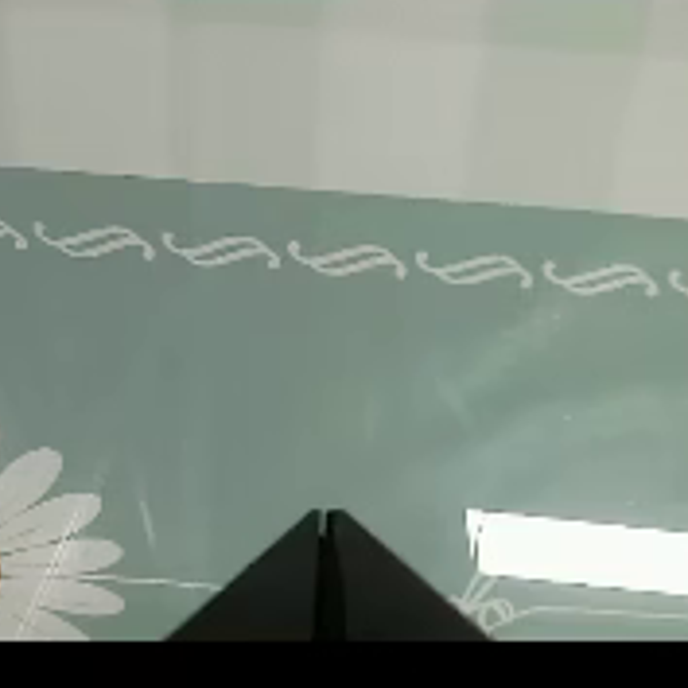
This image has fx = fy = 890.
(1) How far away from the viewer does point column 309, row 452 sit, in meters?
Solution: 0.292 m, roughly.
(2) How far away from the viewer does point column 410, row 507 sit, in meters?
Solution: 0.302 m, roughly.
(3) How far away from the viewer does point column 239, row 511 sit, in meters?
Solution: 0.301 m, roughly.
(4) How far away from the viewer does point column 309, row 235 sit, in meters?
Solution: 0.262 m, roughly.
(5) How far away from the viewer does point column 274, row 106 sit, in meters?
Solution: 0.247 m, roughly.
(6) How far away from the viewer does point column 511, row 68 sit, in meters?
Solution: 0.244 m, roughly.
